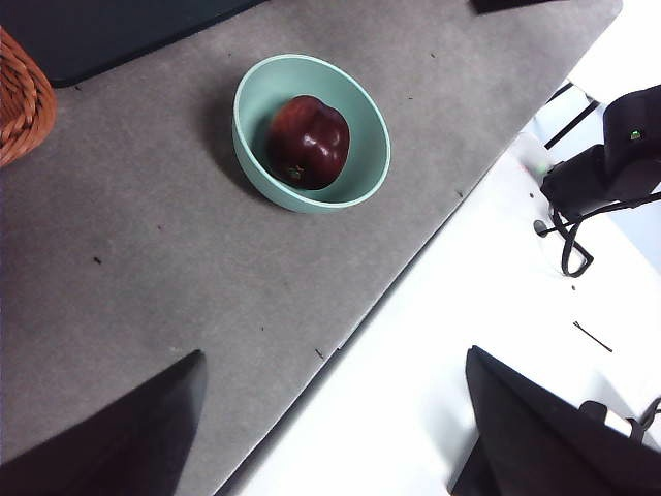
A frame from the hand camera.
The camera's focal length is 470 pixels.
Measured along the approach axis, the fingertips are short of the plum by 9.2 in.
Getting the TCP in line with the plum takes 0.9 in to the left and 1.0 in up.
